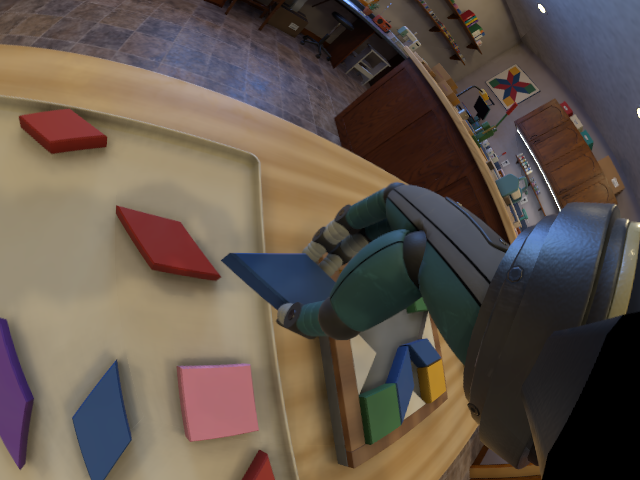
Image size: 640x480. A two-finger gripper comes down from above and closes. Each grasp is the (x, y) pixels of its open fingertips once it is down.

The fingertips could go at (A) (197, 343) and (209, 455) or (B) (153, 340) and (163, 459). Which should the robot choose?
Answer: A

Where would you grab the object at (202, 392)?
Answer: [[163, 402], [260, 394]]

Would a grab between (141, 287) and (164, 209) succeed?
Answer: Yes

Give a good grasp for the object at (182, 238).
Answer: [[159, 287], [170, 213]]

